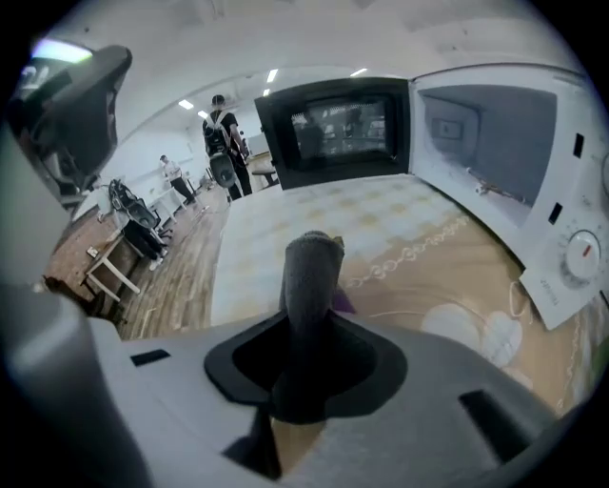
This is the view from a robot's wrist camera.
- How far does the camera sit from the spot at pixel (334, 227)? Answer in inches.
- 8.9 inches.
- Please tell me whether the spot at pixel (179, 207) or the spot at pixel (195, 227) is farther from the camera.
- The spot at pixel (179, 207).
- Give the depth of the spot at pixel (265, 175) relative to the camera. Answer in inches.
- 44.4 inches.
